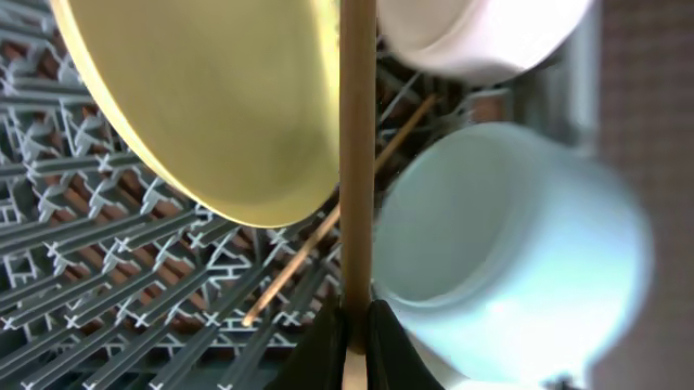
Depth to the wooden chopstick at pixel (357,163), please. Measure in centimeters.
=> 7.7 cm.
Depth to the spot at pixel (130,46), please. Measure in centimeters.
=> 10.8 cm.
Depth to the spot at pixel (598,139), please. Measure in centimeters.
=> 24.9 cm.
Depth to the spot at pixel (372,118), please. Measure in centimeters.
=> 7.7 cm.
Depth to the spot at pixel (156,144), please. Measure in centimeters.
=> 11.2 cm.
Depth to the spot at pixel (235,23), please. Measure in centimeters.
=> 16.1 cm.
